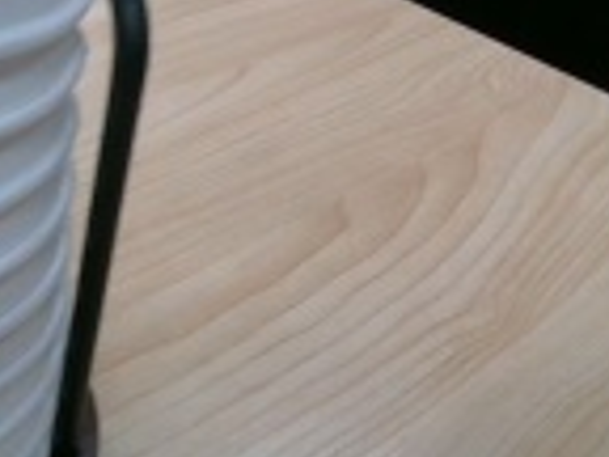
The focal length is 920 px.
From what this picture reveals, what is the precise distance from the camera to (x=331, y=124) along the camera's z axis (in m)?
0.393

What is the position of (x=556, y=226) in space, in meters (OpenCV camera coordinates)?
(0.097, -0.001, 0.358)

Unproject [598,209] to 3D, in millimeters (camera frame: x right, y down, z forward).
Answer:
(119, -8, 376)

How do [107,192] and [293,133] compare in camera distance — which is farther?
[293,133]

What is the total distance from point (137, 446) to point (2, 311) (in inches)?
3.39

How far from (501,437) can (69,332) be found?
129 mm

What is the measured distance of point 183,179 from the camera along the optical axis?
339mm

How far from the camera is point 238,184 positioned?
13.46 inches

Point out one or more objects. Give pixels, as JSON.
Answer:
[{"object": "black wire holder", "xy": [116, 179]}]

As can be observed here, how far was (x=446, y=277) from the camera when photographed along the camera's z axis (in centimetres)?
32.0

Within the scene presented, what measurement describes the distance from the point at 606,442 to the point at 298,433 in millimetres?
90

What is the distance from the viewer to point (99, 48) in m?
0.411

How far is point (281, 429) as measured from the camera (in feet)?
0.822

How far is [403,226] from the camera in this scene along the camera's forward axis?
0.339m

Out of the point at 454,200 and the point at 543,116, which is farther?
the point at 543,116

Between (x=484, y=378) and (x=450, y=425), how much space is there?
25 millimetres

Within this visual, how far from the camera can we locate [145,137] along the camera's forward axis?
0.357 metres

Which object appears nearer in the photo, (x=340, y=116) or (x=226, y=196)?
(x=226, y=196)
